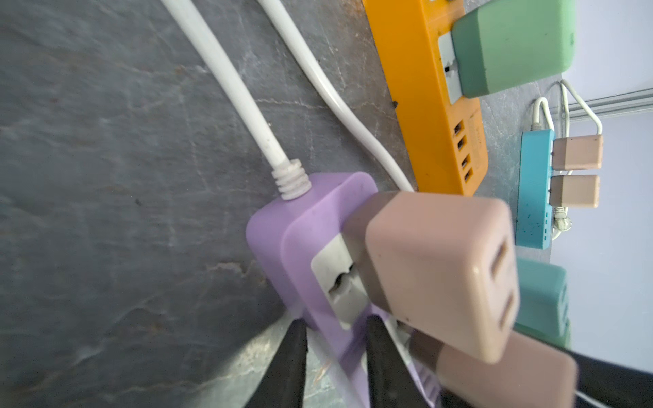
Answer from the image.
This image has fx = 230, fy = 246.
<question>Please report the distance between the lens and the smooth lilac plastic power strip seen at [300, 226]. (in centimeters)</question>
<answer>7.5 cm.</answer>
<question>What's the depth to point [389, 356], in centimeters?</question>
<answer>7.0 cm.</answer>
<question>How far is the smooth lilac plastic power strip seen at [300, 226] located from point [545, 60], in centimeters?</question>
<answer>13.5 cm.</answer>
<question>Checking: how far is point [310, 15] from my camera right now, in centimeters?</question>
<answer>10.8 cm.</answer>
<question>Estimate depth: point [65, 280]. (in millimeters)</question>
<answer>64 mm.</answer>
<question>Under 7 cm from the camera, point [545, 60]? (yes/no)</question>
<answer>No.</answer>
